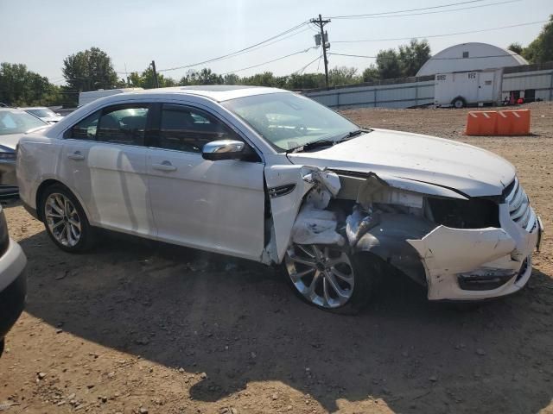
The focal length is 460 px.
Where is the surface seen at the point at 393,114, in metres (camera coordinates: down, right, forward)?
(-5.25, 6.62, 25.94)

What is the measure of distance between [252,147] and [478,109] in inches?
1037

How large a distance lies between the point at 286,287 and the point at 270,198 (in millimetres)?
914

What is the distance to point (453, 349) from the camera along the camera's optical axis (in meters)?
2.98

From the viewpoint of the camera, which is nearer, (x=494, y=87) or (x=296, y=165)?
(x=296, y=165)

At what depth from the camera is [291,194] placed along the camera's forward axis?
328 cm

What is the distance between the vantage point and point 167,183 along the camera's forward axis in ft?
12.7

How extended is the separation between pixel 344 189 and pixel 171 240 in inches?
64.6

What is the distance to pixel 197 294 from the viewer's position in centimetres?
387

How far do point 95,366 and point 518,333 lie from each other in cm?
282

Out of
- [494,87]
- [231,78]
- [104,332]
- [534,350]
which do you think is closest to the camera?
[534,350]

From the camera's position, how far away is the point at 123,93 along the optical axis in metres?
4.39

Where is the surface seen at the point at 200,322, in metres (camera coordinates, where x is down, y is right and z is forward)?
(0.87, -0.58, 3.46)

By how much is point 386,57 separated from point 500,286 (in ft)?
244

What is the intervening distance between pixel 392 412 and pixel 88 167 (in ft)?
11.2

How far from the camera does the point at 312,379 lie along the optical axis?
9.10 ft

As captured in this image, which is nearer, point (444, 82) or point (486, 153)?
point (486, 153)

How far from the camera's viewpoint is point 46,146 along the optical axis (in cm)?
469

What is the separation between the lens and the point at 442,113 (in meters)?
25.0

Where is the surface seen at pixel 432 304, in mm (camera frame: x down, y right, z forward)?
(739, 1175, 3459)

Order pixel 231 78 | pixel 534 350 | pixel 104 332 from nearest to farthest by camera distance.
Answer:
pixel 534 350 → pixel 104 332 → pixel 231 78

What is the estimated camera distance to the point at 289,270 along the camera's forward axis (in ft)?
11.5

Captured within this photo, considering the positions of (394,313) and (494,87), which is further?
(494,87)
